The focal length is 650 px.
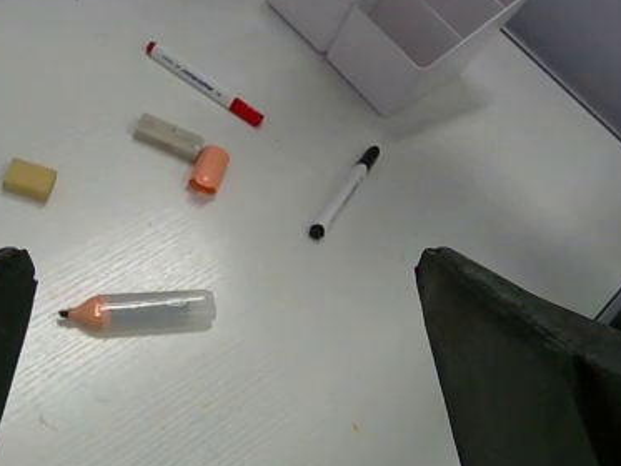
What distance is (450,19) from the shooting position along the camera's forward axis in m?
0.636

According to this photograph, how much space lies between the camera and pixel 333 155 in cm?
58.0

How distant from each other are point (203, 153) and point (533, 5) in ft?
1.742

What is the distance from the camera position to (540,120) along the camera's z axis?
0.729m

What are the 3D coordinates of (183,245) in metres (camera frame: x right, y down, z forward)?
(-0.093, 0.009, 0.472)

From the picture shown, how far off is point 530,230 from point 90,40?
435 millimetres

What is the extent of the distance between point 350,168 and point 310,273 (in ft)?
0.397

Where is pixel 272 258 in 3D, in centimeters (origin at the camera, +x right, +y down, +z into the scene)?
(-3.0, 1.9, 49.7)

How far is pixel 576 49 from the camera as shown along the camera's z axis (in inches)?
32.07

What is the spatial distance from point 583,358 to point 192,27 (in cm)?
57.1

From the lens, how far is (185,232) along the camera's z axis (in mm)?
479

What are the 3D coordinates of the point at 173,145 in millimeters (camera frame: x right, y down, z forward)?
(-108, -69, 505)

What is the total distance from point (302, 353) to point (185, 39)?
0.309m

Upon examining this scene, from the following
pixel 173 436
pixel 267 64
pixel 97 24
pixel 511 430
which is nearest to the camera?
pixel 511 430

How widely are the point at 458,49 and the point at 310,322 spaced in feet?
0.952

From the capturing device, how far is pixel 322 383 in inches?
18.12

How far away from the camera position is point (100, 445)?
38.1 centimetres

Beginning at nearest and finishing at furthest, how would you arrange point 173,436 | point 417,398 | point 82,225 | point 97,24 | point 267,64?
point 173,436
point 82,225
point 417,398
point 97,24
point 267,64

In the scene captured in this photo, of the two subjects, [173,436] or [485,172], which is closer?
[173,436]

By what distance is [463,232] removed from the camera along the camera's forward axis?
592 mm

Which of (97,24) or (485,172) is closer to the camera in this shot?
(97,24)

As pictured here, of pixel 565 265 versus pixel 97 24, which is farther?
pixel 565 265

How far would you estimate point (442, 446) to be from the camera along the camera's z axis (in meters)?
0.473
